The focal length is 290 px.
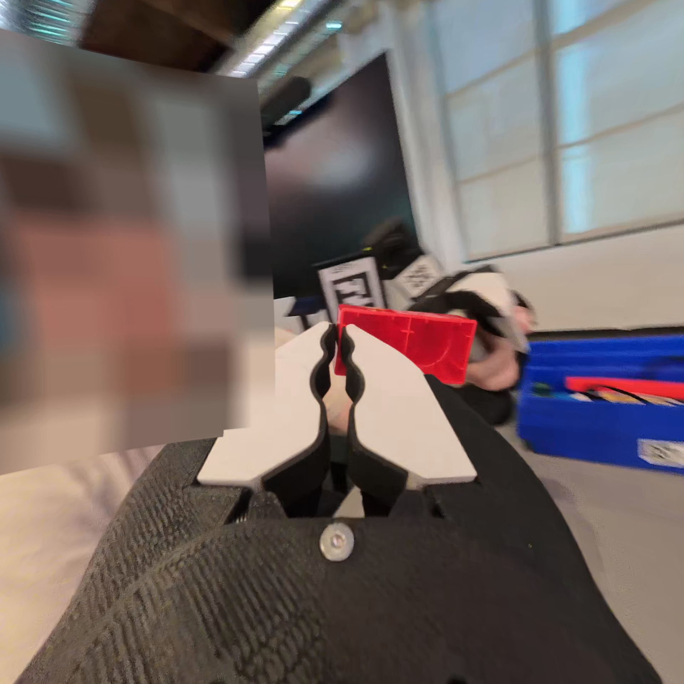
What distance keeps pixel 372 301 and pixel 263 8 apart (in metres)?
3.271

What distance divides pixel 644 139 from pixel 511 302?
2.955 m

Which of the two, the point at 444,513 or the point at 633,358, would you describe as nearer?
the point at 444,513

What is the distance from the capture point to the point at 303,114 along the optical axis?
1.526 metres

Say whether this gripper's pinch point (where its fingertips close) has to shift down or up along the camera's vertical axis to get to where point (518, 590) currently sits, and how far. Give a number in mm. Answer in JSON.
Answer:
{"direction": "down", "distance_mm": 45}

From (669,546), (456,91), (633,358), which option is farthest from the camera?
(456,91)

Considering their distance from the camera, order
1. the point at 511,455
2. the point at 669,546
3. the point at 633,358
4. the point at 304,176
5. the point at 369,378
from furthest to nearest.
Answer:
1. the point at 304,176
2. the point at 633,358
3. the point at 669,546
4. the point at 369,378
5. the point at 511,455

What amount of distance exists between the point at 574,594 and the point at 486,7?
11.103 ft

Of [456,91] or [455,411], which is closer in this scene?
[455,411]

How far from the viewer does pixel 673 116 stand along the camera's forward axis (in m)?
1.839

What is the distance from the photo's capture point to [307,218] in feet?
5.662

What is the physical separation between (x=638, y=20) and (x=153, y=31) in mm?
3767

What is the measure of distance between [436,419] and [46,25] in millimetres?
2963

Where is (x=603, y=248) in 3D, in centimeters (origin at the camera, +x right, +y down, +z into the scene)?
(197.0, -70.1, 216.0)

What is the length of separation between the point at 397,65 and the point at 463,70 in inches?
22.29

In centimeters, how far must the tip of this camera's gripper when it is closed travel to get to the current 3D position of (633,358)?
58.7

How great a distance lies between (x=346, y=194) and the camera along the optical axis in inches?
61.05

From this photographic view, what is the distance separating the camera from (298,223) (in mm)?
1772

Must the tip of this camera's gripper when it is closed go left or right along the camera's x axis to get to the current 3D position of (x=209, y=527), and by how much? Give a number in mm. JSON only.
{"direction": "left", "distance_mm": 24}

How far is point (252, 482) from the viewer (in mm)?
64

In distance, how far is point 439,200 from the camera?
2632 millimetres

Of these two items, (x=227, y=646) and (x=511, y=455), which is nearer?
(x=227, y=646)

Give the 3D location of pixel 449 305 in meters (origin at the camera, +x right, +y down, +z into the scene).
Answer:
(0.093, -0.032, 0.249)

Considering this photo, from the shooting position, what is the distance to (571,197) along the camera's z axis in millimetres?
2221

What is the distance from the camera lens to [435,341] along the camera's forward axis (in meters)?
0.140

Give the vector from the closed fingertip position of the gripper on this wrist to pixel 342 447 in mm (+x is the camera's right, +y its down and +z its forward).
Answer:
(2, 249, 513)

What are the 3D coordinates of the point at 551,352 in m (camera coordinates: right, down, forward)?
(0.393, 0.019, 0.538)
